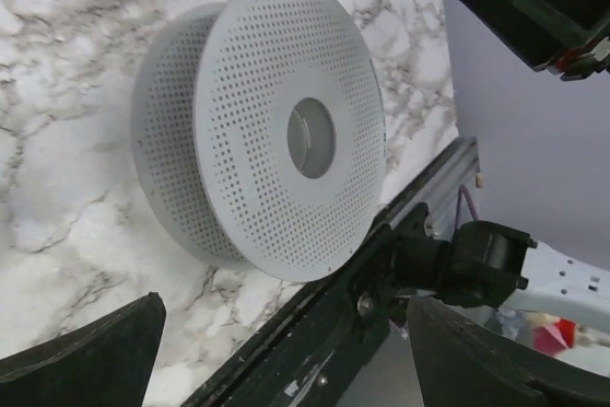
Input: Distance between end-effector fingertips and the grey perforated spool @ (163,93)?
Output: It's 196 millimetres.
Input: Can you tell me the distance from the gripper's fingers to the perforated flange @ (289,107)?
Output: roughly 168 millimetres
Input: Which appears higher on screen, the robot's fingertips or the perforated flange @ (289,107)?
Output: The perforated flange @ (289,107) is higher in the photo.
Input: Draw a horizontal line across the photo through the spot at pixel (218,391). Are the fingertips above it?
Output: Yes.
